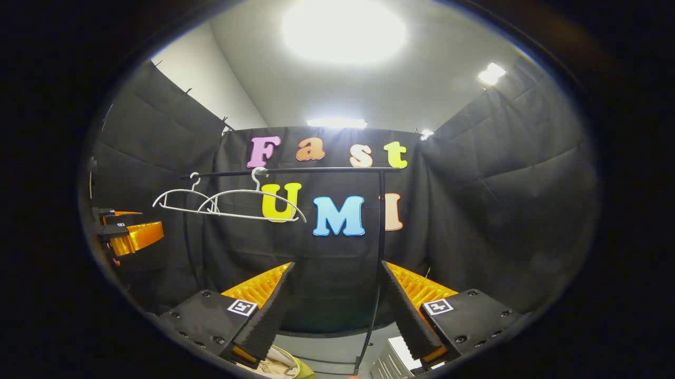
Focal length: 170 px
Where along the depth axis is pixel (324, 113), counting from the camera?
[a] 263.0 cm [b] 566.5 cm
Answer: a
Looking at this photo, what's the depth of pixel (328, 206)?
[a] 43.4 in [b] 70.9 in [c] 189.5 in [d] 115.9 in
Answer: a
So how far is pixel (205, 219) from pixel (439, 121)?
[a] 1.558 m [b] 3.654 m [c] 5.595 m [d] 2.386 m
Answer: b
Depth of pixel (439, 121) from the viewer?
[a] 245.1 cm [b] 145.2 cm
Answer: a
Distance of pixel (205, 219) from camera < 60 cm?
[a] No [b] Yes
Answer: a
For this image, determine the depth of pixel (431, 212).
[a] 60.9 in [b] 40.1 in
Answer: b
